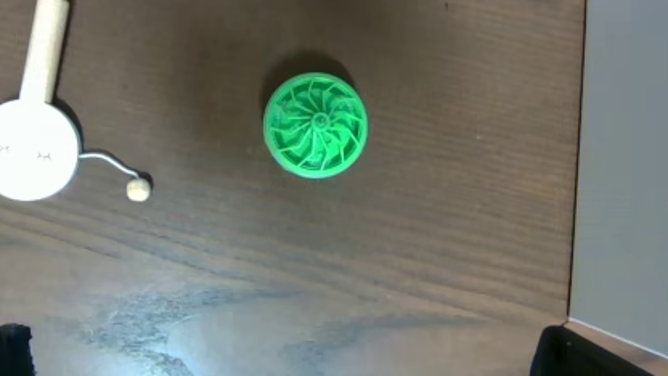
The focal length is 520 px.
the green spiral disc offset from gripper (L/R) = right by 2.0cm
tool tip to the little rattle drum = 21.0cm
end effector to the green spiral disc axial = 16.8cm
